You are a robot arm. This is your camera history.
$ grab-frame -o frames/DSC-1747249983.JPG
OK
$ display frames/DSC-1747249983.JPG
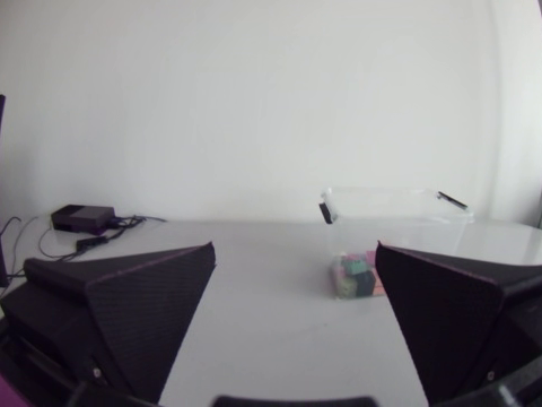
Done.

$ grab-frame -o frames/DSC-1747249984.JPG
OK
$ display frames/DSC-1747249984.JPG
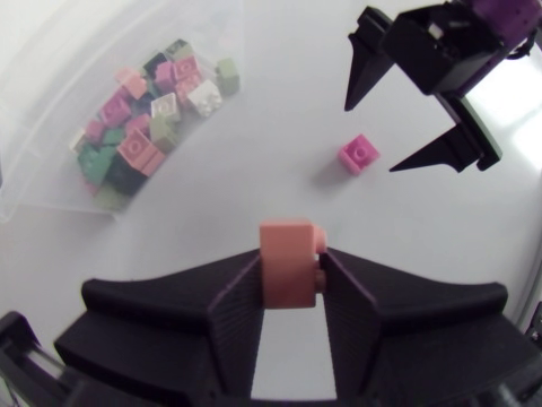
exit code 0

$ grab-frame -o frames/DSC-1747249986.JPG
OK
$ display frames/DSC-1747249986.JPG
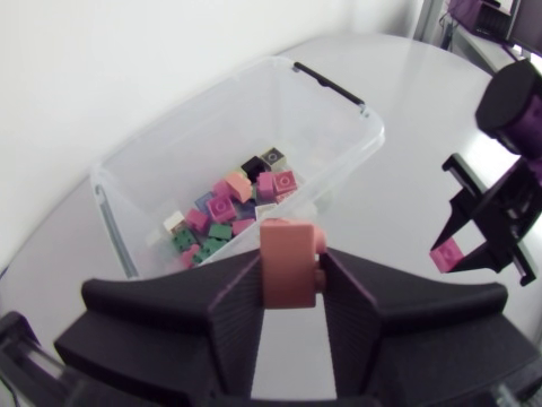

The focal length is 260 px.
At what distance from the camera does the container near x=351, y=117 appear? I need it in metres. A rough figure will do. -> Approximately 0.26 metres
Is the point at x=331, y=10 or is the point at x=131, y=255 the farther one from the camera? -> The point at x=331, y=10
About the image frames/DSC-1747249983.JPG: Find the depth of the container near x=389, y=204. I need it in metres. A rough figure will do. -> Approximately 0.54 metres
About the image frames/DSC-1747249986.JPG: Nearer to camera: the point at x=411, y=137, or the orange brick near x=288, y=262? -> The orange brick near x=288, y=262
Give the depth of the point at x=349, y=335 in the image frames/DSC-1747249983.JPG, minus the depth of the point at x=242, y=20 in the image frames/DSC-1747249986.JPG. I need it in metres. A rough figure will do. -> -0.12 metres
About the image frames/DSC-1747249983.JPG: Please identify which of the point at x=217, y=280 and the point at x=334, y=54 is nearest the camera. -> The point at x=217, y=280
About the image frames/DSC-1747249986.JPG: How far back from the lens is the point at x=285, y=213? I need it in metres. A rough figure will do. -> Approximately 0.21 metres
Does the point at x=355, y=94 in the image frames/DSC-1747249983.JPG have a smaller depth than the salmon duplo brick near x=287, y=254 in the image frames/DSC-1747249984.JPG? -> No
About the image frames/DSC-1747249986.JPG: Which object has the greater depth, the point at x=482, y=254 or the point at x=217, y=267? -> The point at x=482, y=254
